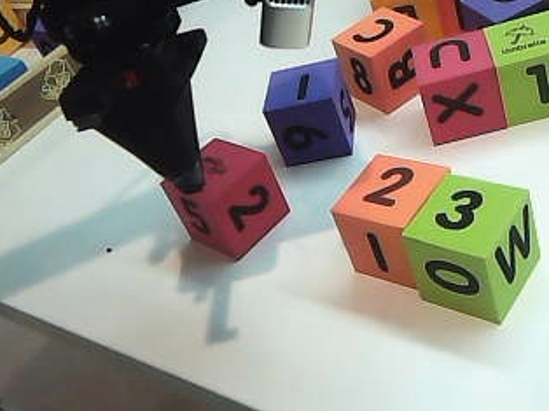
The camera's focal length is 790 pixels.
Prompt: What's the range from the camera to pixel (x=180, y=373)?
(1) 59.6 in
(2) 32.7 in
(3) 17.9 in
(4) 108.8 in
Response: 3

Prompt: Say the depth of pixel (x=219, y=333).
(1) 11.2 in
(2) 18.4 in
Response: 2

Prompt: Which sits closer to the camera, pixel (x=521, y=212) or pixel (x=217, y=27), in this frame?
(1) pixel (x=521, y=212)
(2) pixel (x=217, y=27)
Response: 1

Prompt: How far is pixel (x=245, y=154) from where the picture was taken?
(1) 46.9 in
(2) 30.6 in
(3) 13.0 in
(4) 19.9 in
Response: 4

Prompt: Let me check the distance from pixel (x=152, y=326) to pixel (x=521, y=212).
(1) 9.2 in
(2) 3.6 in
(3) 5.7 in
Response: 1

